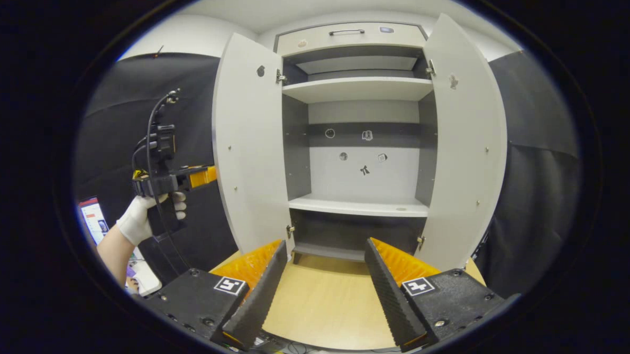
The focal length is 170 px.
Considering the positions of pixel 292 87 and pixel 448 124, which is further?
pixel 292 87

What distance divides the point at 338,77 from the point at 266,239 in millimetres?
811

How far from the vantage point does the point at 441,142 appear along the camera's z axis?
335mm

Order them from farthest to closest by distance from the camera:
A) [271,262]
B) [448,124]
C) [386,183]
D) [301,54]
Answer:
[386,183] > [301,54] > [448,124] > [271,262]

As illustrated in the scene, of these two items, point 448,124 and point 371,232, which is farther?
point 371,232

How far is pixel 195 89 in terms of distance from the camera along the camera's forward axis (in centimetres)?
75.7

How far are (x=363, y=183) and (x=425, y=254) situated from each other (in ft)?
1.555

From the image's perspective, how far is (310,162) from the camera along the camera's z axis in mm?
826

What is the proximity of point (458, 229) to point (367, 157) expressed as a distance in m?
0.557

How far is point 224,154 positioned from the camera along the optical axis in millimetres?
304

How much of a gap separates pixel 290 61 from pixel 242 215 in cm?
61.7

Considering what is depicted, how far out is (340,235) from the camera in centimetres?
76.8

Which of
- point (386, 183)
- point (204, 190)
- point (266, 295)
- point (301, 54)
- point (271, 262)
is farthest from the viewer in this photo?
point (204, 190)

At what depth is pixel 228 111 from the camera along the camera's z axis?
11.59 inches

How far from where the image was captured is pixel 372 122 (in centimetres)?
67.7

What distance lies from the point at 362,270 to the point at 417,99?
0.847 m

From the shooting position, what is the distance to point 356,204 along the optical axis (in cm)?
61.9

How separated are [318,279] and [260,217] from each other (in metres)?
0.434

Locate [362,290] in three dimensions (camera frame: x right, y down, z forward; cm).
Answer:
(17.8, 50.8, 50.2)

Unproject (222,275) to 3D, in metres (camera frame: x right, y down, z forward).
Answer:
(-0.060, 0.071, 0.079)

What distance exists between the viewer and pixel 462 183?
232 millimetres

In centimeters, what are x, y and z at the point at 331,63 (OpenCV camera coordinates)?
(6.2, -53.3, 55.0)

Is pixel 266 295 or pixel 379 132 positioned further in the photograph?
pixel 379 132
